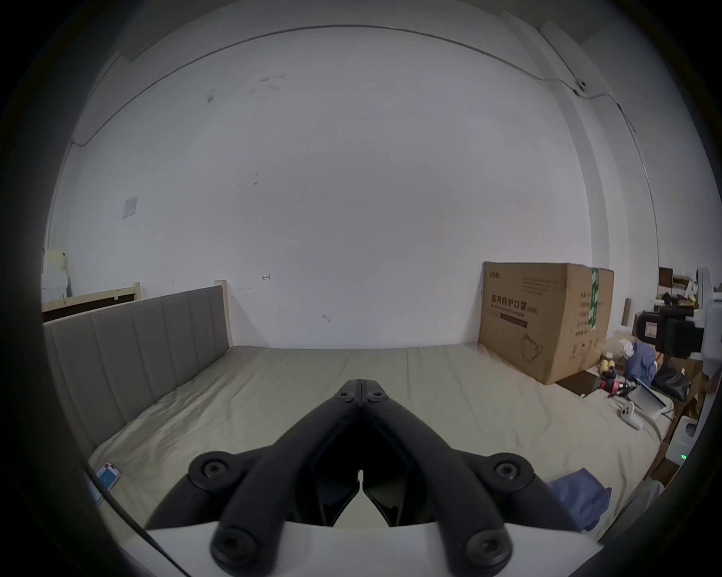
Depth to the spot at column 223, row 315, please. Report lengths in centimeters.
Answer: 103.2 cm from the camera.
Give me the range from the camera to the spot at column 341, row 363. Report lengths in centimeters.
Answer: Somewhere near 96.2 cm.
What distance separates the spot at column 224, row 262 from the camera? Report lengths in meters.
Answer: Around 1.071 m.
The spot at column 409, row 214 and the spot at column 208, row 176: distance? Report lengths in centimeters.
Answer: That's roughly 127.9 cm.
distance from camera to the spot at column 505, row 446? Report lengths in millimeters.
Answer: I'd estimate 372 mm.
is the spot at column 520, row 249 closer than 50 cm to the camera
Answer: Nope
